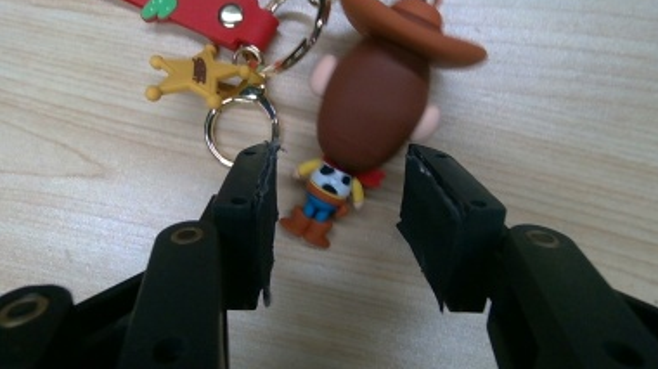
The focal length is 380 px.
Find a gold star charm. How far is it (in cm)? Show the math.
Position in the image: (198, 73)
Edge pixels: (163, 70), (261, 83)
Apparent size = √((261 - 163)² + (83 - 70)²) = 99 px
Physical size ≈ 2.8 cm
Distance = focal length × physical size / apparent size = 380 × 2.8 / 99 = 10.7 cm
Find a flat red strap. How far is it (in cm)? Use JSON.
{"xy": [201, 4], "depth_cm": 11.3}
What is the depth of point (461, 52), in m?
0.077
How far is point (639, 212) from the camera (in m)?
0.114
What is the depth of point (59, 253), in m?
0.120
